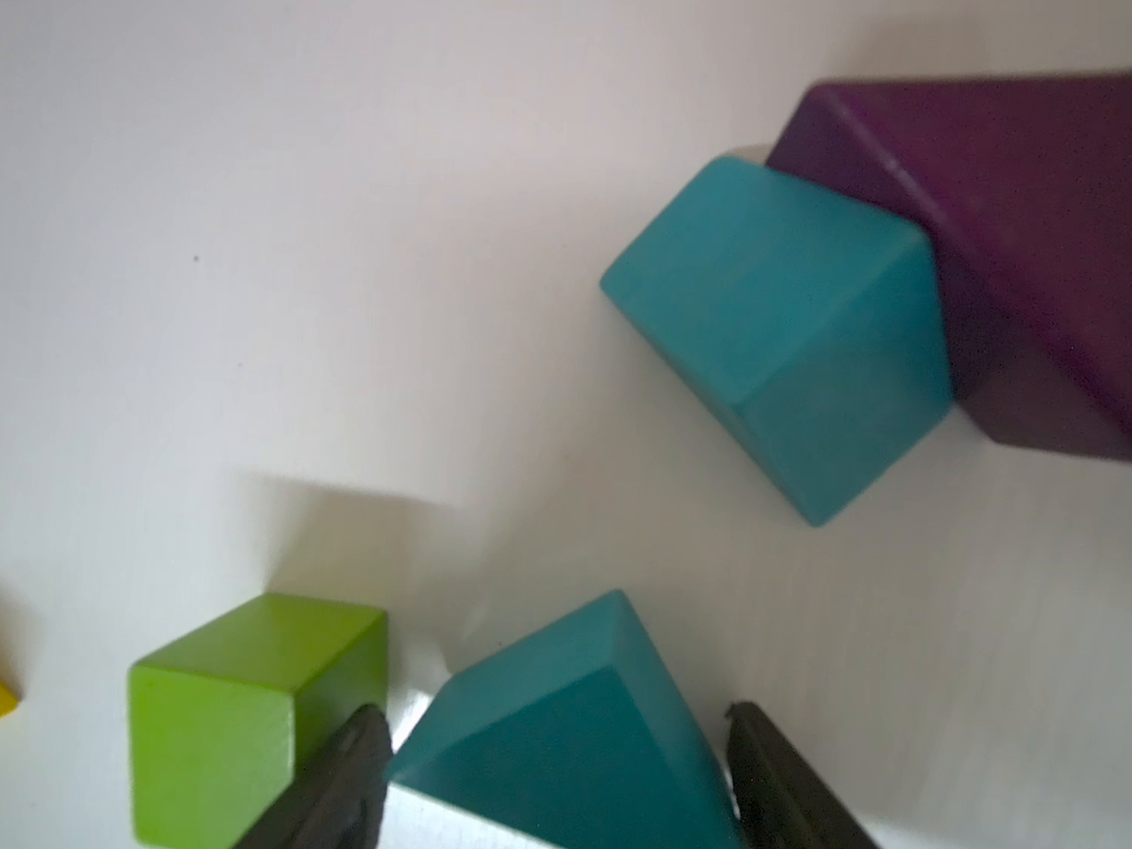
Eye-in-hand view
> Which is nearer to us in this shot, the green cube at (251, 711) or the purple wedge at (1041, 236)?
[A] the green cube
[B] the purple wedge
[B] the purple wedge
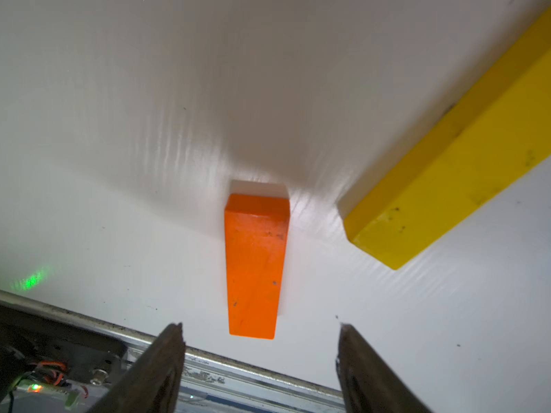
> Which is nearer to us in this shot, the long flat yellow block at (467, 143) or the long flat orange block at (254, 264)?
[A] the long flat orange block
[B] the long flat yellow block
[B] the long flat yellow block
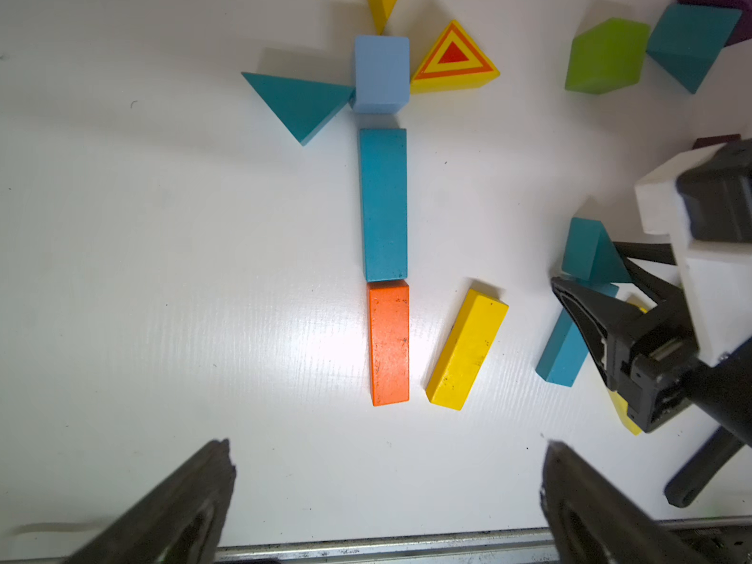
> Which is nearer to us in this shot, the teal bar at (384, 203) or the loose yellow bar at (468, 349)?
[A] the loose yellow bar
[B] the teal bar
[B] the teal bar
